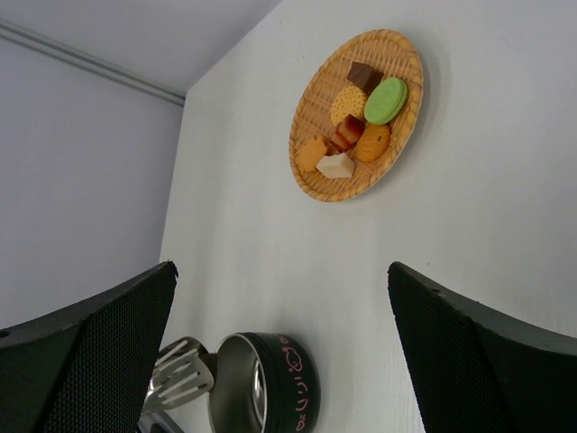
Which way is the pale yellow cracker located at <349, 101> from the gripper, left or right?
Right
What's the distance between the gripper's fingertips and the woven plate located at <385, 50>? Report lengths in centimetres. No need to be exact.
About 29cm
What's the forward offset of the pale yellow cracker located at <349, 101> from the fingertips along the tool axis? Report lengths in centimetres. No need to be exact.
About 25cm
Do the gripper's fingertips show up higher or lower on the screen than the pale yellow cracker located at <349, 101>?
Lower
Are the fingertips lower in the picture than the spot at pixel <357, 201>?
Yes
